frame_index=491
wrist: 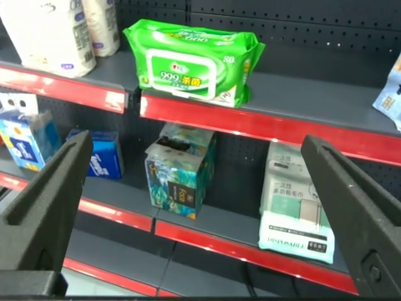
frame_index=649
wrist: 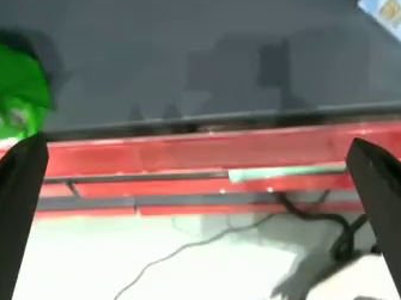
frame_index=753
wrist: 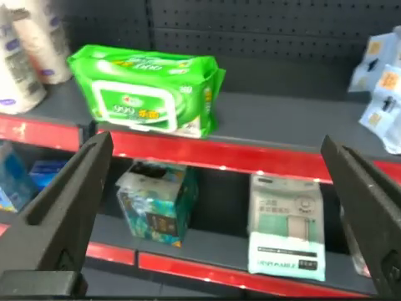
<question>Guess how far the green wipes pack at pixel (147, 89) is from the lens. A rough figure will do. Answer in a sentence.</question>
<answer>In camera coordinates, the green wipes pack at pixel (147, 89) has a depth of 0.37 metres.</answer>
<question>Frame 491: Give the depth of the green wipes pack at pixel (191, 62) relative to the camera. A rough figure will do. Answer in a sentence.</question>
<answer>Relative to the camera, the green wipes pack at pixel (191, 62) sits at a depth of 0.43 metres.</answer>
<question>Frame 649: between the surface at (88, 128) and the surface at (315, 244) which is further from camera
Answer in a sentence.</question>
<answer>As for the surface at (88, 128) and the surface at (315, 244), the farther away is the surface at (315, 244).</answer>
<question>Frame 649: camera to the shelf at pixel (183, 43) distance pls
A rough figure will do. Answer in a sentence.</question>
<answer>The depth at the shelf at pixel (183, 43) is 0.27 metres.</answer>
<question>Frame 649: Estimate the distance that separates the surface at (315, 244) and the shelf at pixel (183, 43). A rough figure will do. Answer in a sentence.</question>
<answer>The distance separating the surface at (315, 244) and the shelf at pixel (183, 43) is roughly 0.96 metres.</answer>
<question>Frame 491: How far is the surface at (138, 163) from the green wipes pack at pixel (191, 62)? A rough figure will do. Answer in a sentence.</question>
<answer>In the real scene, the surface at (138, 163) and the green wipes pack at pixel (191, 62) are separated by 0.64 metres, point to point.</answer>
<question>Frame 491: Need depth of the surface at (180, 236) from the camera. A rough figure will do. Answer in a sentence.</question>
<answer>The surface at (180, 236) lies at roughly 0.81 metres from the camera.</answer>
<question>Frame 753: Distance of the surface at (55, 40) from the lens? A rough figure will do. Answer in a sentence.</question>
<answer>From where the picture was taken, the surface at (55, 40) is about 0.53 metres away.</answer>
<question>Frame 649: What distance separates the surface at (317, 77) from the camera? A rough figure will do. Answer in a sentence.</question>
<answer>Along the camera's viewing axis, the surface at (317, 77) is 0.25 metres out.</answer>
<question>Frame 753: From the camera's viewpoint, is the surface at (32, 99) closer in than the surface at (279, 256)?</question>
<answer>yep</answer>
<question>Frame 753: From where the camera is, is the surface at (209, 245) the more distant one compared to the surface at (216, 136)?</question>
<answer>yep</answer>
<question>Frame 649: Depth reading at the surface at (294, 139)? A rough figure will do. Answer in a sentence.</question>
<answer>The surface at (294, 139) lies at roughly 0.25 metres from the camera.</answer>
